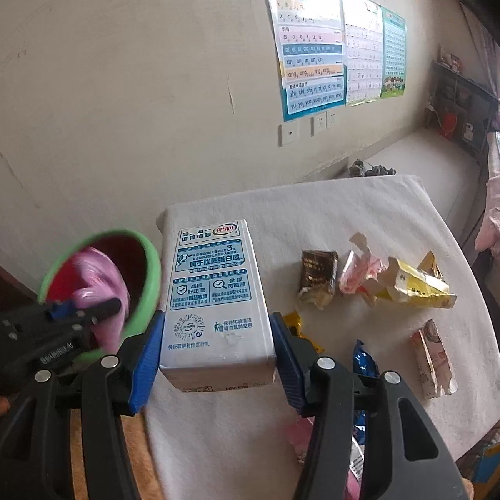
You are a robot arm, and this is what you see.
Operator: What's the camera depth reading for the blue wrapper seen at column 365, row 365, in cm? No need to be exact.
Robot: 19 centimeters
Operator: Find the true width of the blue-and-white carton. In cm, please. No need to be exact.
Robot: 5 centimeters
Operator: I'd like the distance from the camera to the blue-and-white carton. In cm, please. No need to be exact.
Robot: 10 centimeters
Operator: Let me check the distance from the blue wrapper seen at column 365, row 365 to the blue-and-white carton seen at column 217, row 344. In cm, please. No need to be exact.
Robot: 19 centimeters
